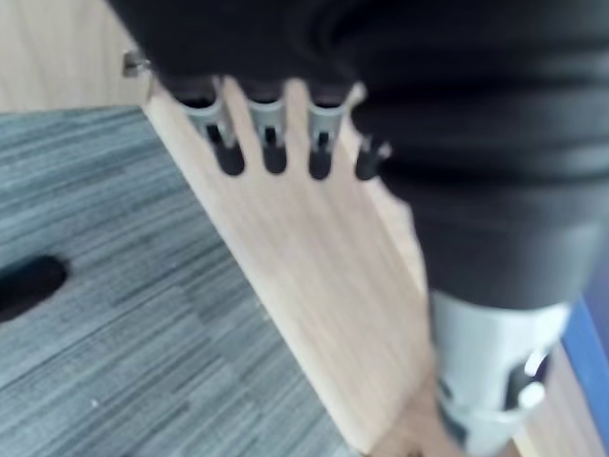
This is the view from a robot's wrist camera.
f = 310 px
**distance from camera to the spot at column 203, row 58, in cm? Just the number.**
6.9

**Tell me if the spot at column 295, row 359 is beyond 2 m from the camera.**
No.

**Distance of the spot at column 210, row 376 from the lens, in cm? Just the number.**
57.5

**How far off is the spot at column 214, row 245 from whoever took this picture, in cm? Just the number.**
61.6

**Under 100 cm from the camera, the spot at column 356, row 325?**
Yes.

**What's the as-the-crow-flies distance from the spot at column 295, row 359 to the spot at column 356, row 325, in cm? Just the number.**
14.8

